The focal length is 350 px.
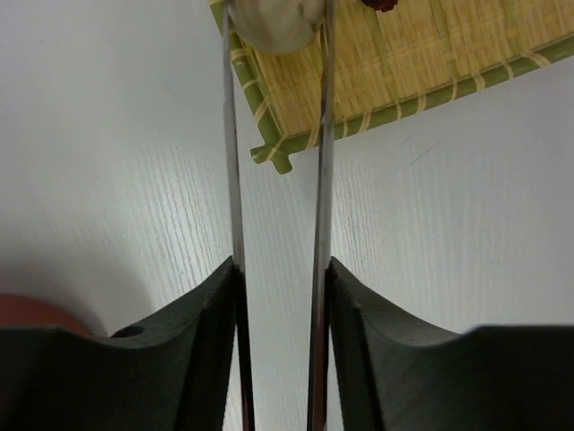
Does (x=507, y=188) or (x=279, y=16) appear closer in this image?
(x=279, y=16)

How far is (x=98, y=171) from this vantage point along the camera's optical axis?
22.1 centimetres

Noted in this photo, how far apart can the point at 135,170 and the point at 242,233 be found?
0.256ft

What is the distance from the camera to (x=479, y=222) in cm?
22.7

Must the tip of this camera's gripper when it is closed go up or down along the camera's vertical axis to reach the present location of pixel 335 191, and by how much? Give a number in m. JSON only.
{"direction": "up", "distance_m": 0.036}

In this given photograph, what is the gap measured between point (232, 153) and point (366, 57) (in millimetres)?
95

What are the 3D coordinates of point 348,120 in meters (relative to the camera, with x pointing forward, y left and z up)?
(0.199, -0.036, 0.054)

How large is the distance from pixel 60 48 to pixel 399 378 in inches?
9.54

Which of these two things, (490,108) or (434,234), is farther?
(434,234)

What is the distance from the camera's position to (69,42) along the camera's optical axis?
0.20m

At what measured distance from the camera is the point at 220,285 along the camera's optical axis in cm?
10.9

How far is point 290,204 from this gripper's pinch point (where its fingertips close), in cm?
8.1

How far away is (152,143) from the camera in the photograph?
21.5cm

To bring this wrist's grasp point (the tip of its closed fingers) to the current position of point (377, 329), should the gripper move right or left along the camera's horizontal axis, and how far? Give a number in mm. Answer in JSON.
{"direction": "right", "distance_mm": 21}

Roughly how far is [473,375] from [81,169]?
0.792 feet

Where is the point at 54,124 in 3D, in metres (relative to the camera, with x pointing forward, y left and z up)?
(0.213, 0.142, 0.056)

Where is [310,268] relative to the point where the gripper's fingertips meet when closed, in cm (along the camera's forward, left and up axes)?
(8.8, -1.9, -1.4)

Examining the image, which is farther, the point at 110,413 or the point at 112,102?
the point at 112,102

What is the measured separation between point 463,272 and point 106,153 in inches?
9.70

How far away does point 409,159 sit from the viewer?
21.6 centimetres

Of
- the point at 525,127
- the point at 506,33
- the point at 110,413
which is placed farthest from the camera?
the point at 525,127

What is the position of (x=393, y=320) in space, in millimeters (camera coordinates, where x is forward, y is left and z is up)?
(82, -25, -24)

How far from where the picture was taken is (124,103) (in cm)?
20.9

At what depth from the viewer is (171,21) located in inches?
7.72

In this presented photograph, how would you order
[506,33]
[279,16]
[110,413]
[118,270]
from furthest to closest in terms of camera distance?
[118,270] → [506,33] → [279,16] → [110,413]

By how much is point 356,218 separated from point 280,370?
0.13 m

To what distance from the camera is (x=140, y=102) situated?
0.21 meters
